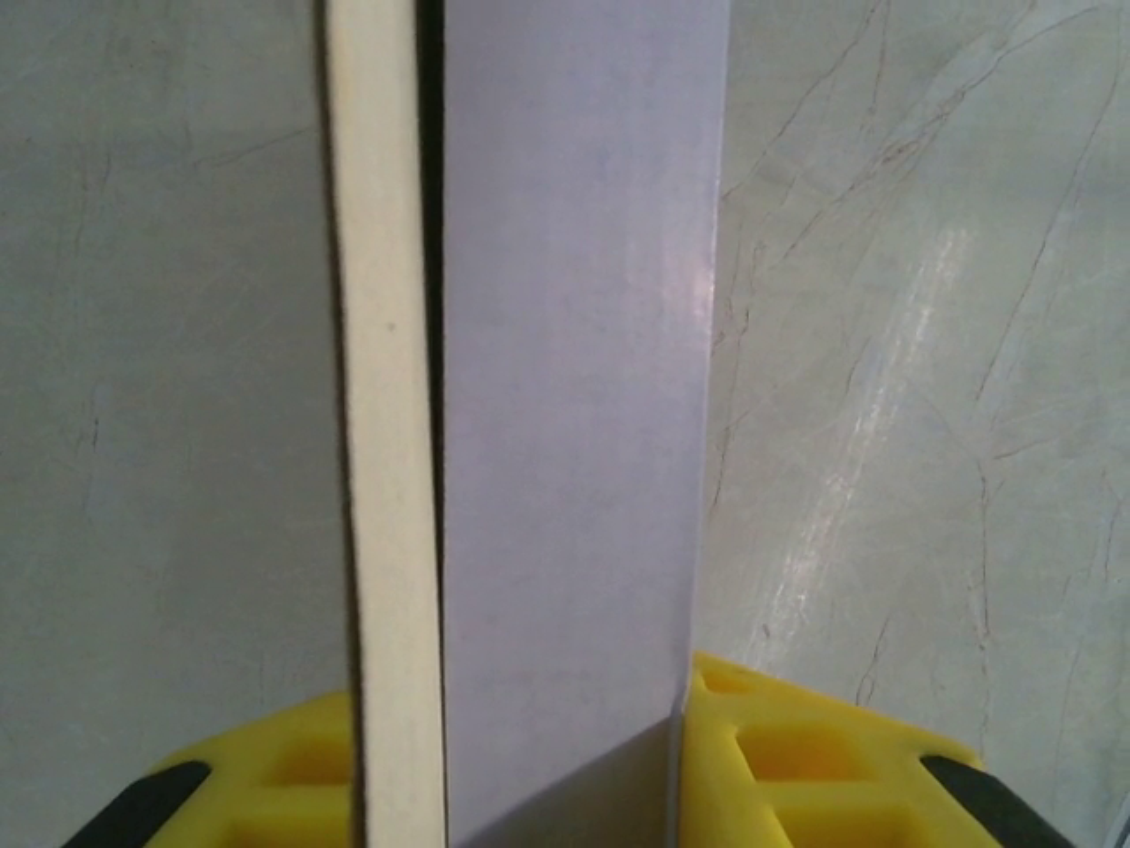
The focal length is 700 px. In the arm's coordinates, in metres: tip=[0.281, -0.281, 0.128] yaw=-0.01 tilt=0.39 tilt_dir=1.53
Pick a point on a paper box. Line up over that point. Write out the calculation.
Paper box: pixel (583, 354)
Where the gripper would land: (560, 688)
Gap right in the picture ≈ 0.003 m
Gap up in the picture ≈ 0.044 m
Picture right, in the arm's axes = (cos(yaw), sin(yaw)) = (cos(-0.01), sin(-0.01)) = (1.000, -0.010)
Picture up, in the arm's axes = (-sin(yaw), cos(yaw)) = (0.010, 1.000)
Move = gap right × picture right + gap up × picture up = 0.003 × (1.000, -0.010) + 0.044 × (0.010, 1.000) = (0.003, 0.044) m
Target = tip + move = (0.281, -0.281) + (0.003, 0.044) = (0.284, -0.237) m
Distance to move = √(0.003² + 0.044²) = 0.044 m
Already lined up (within 0.02 m)? 0.044 ≥ 0.02, so no
